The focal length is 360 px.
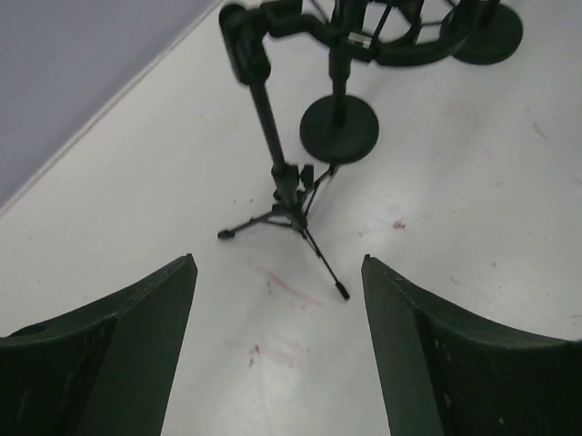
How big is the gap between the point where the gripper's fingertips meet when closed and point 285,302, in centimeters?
28.9

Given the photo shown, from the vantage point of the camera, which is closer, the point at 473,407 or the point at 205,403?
the point at 473,407

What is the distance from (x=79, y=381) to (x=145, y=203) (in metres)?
0.462

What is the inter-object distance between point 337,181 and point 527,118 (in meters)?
0.271

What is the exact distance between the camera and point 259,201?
0.478 metres

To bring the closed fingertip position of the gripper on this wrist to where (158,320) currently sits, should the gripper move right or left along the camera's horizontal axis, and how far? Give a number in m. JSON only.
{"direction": "left", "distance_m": 0.036}

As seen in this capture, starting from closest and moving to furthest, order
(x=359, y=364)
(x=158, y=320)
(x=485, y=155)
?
(x=158, y=320), (x=359, y=364), (x=485, y=155)

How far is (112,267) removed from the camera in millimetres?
470

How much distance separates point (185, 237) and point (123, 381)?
1.304 feet

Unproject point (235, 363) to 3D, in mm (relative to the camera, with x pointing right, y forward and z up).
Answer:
(-66, 409, -163)

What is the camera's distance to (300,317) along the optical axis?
419mm

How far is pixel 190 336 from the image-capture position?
1.398ft

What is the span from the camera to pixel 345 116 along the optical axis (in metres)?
0.473

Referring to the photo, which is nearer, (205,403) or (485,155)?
(205,403)

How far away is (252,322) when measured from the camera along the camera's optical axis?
423 mm

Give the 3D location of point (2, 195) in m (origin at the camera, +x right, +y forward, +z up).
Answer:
(-0.431, 0.521, 0.039)

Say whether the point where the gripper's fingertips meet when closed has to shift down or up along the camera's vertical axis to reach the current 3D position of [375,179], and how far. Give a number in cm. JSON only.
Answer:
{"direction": "up", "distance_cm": 7.5}

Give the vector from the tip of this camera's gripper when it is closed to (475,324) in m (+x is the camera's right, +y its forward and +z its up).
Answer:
(0.047, -0.070, -0.004)

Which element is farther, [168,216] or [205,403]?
[168,216]

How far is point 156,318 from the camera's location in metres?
0.110

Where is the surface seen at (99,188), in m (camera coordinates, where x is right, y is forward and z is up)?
(-0.283, 0.516, 0.050)

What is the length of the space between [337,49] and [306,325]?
1.039ft

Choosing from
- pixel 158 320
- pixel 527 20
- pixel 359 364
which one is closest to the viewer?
pixel 158 320

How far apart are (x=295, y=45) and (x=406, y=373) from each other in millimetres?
574

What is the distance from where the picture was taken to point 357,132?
483 mm

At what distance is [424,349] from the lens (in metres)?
0.082

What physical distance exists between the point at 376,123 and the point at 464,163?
128 mm
